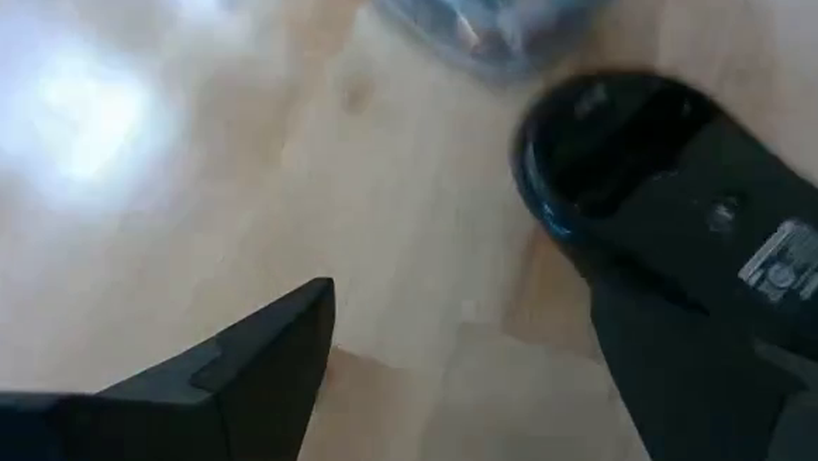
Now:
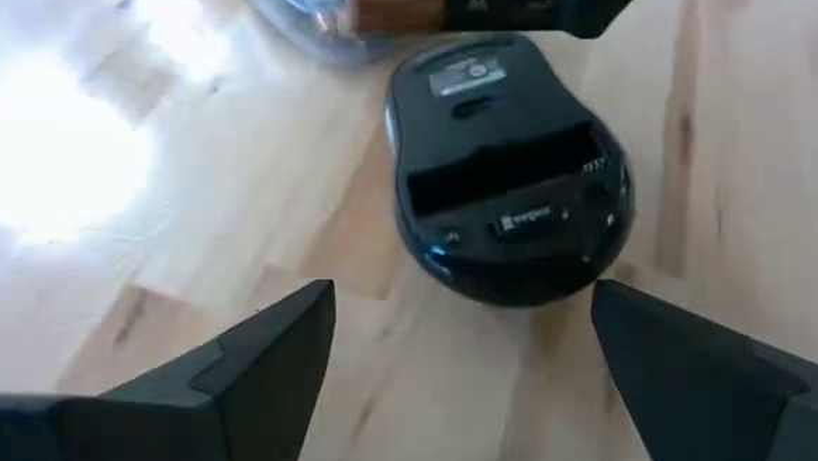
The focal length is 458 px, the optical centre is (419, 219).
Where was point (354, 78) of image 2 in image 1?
[510, 91]
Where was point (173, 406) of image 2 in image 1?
on the gripper
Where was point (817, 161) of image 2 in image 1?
out of view
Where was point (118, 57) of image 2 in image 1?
[237, 64]
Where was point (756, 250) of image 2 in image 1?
out of view
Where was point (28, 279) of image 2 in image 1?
[202, 330]
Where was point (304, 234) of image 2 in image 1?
[495, 281]
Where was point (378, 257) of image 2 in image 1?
[583, 308]
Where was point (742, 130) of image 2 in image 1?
out of view
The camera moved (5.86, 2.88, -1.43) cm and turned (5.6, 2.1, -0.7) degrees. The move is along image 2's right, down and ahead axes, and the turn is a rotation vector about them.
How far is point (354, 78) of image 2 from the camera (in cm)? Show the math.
Same point in image 1: (510, 91)
Lens distortion: small
Corrected for the turn = (510, 91) rotated by (-5.6, -2.1, 0.7) degrees = (492, 140)
Shift in x = 492 - 354 = 138 px
Pixels from centre = 492 - 419 = 73 px
Depth = (focal length * move right - pixels from centre * move ahead) / shift = (458 * 5.86 - 73 * (-1.43)) / 138 = (2683.88 - (-104.39)) / 138 = 2788.27 / 138 = 20.2 cm
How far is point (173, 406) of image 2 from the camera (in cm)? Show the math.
Same point in image 1: it moves with the camera, so can't triangulate
Depth by eye ~ 4.9 cm
